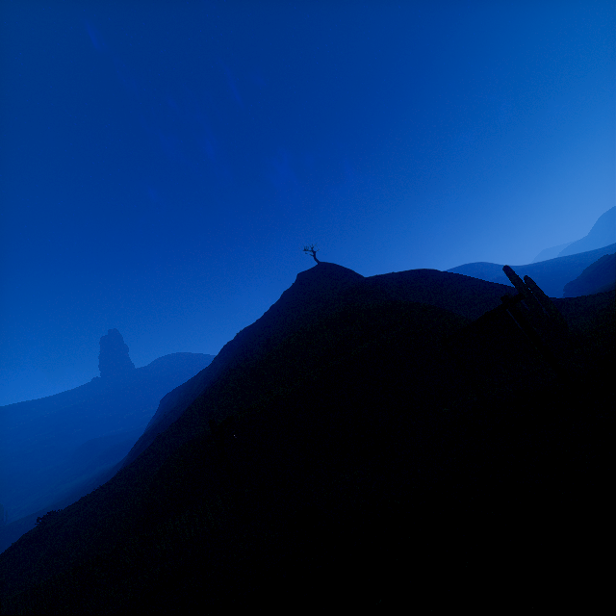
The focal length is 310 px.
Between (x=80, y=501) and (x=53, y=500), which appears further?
(x=53, y=500)

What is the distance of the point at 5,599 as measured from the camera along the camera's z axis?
1280cm

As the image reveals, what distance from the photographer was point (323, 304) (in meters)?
28.7

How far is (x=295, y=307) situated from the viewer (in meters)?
40.4

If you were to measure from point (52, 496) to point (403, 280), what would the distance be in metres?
91.5

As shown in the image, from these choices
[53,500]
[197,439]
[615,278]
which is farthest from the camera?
[53,500]

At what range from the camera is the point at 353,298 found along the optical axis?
26094 millimetres

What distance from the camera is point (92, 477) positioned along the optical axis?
69.0m

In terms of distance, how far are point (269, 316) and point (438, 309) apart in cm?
3058

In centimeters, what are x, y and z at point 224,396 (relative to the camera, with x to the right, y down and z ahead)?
(-577, 611, 2136)

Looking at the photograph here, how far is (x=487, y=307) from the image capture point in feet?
91.2

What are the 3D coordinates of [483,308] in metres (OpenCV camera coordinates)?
(15.74, 0.04, 27.59)

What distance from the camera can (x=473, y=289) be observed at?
106ft

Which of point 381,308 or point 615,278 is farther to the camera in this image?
point 615,278

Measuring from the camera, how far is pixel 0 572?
18.6 m

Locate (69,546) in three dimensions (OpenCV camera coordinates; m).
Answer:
(-14.41, 14.41, 18.62)

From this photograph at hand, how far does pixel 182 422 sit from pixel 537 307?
26163 millimetres

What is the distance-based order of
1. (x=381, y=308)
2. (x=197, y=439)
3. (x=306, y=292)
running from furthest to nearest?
(x=306, y=292) > (x=381, y=308) > (x=197, y=439)

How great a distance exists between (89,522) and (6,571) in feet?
14.7

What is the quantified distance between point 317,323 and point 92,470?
92207 millimetres

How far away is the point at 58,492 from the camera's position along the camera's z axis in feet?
237

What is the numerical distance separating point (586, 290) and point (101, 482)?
107077 mm

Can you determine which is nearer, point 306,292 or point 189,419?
point 189,419
